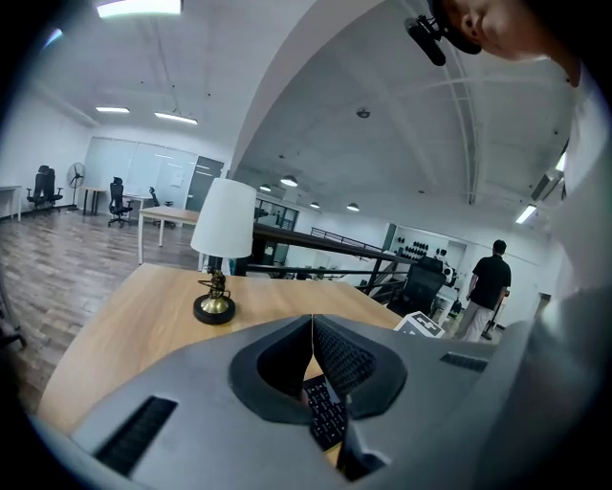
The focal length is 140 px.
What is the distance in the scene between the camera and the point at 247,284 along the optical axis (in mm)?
597

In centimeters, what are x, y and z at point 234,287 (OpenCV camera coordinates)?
(-30.1, 17.3, 53.9)

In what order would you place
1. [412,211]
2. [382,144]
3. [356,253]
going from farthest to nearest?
[412,211]
[382,144]
[356,253]

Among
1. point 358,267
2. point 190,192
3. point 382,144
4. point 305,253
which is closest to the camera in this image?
point 382,144

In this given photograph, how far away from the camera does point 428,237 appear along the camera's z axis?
4.78 m

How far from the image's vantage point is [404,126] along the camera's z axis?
1993mm

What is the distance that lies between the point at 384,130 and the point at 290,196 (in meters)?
4.77

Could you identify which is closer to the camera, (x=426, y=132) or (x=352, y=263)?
(x=426, y=132)

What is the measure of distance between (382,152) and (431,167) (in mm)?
1359

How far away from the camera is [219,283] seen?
0.36 m

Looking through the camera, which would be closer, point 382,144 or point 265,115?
point 265,115

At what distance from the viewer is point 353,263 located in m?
6.10

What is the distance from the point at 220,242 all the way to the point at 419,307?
2.17 meters

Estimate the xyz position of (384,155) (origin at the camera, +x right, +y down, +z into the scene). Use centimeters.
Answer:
(193.7, -228.9, 310.3)

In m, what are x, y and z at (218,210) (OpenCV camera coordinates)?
(-0.196, -0.076, 0.280)

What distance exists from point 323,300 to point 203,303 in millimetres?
502

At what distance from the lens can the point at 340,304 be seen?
66.9cm

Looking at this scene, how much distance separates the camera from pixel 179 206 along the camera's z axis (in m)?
3.38

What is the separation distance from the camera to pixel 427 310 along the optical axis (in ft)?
4.65

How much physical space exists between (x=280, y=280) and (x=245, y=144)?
2.43 meters

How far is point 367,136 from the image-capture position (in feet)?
8.77

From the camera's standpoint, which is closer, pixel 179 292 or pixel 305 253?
pixel 179 292

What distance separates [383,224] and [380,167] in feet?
8.02
